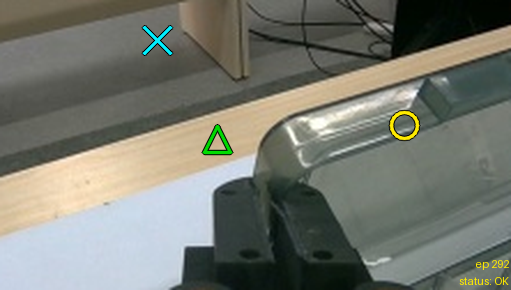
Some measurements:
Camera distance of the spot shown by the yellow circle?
12 cm

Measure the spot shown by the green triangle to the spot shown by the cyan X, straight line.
190 cm

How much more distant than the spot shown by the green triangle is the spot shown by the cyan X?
180 cm

